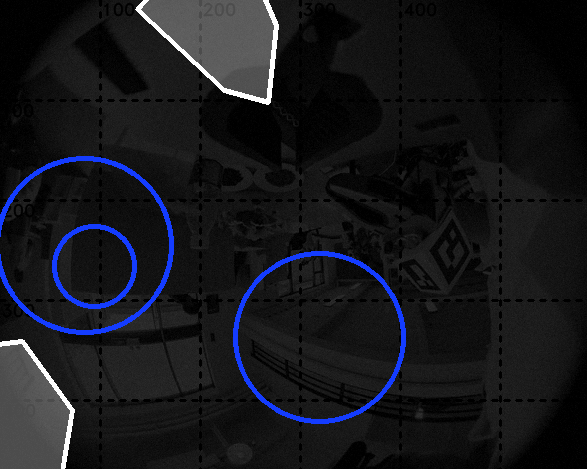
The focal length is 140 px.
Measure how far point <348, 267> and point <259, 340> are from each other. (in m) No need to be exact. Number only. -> 4.6
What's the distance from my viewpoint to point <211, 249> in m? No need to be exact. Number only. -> 0.8
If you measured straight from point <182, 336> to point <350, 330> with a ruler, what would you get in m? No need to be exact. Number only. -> 3.9
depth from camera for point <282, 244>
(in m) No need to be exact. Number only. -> 4.3
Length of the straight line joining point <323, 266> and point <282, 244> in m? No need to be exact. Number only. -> 2.5
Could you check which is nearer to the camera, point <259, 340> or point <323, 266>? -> point <259, 340>
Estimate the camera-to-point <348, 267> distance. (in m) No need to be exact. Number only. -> 5.8
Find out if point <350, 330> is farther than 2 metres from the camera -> yes
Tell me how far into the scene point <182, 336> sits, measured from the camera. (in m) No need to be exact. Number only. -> 2.3
